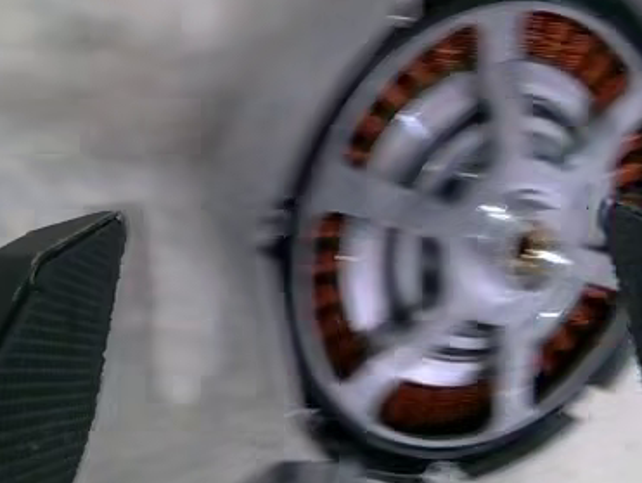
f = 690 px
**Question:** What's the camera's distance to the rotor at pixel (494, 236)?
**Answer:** approximately 119 mm

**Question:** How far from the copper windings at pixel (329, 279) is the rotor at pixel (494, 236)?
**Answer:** approximately 30 mm

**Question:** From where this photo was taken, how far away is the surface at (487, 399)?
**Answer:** approximately 130 mm

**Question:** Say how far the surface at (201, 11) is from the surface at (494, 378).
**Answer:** approximately 84 mm

